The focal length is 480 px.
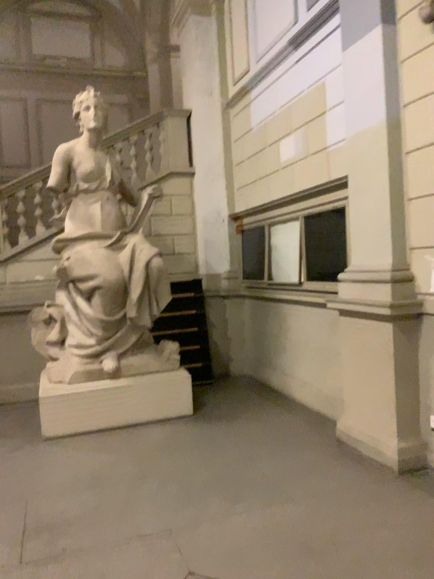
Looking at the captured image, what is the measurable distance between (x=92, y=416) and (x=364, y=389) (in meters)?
2.66

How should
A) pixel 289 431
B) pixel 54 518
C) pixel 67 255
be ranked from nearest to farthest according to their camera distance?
pixel 54 518 → pixel 289 431 → pixel 67 255

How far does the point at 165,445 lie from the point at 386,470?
1.89 metres

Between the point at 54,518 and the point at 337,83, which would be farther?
the point at 337,83

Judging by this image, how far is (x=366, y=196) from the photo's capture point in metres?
4.05

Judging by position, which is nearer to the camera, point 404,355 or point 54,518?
point 54,518

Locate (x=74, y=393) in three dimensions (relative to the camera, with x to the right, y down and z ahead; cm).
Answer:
(-142, 111, 483)

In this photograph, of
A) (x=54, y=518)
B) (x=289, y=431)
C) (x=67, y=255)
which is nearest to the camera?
(x=54, y=518)

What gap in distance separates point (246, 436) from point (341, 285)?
1.65 metres

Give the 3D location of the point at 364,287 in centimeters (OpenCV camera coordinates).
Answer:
(122, 3, 397)

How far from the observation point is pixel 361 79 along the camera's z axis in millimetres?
4117

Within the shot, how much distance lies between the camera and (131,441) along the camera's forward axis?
4504 millimetres

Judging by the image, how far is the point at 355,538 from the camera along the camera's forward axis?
9.16 ft

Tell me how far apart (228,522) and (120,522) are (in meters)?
0.70

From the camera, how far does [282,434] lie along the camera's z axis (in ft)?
14.7

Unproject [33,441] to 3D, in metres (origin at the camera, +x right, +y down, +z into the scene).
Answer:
(-1.75, 1.51, 4.62)

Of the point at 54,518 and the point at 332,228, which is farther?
the point at 332,228

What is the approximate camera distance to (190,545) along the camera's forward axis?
281 centimetres

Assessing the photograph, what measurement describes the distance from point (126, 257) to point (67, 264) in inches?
24.0

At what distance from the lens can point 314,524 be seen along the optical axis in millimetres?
2949

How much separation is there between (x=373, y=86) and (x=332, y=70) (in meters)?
0.87

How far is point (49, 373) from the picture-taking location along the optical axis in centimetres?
498

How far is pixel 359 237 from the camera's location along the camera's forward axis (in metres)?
4.16
